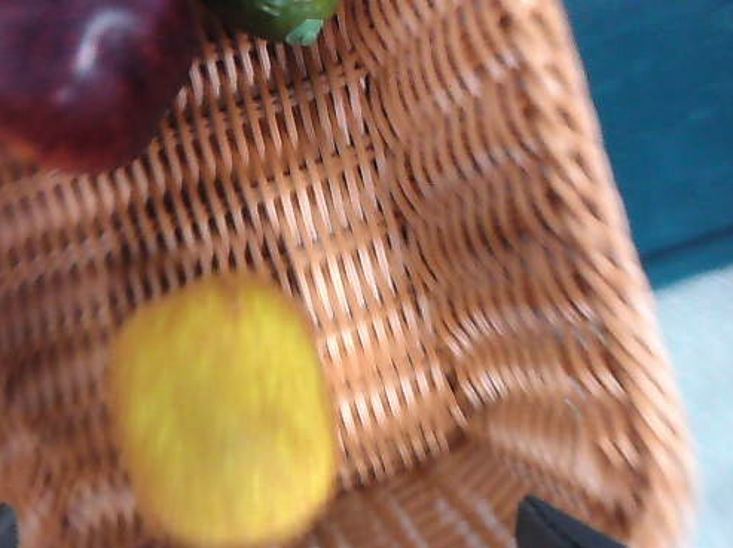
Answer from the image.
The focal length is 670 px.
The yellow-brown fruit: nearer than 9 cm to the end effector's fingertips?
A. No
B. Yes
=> B. Yes
